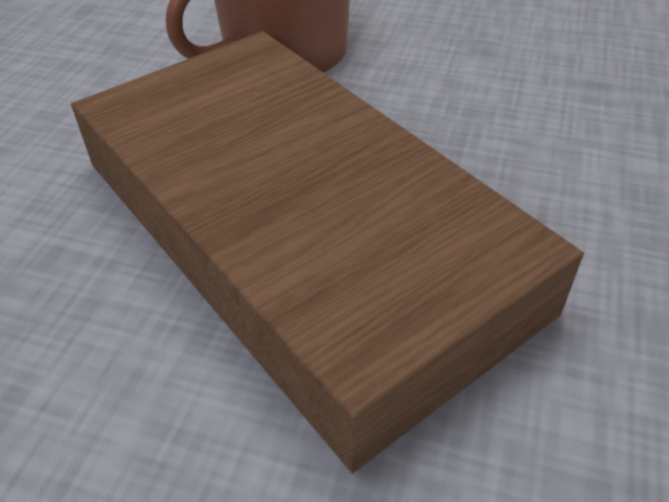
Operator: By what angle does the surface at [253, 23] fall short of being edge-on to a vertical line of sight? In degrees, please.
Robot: 2 degrees.
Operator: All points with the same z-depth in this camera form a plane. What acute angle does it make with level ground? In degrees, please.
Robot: 44 degrees.
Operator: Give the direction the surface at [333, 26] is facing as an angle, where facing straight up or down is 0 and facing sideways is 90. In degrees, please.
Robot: 87 degrees.
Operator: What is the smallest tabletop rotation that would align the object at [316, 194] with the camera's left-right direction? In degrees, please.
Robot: 52 degrees.
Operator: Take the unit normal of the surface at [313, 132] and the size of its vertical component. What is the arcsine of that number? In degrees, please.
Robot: 90 degrees.
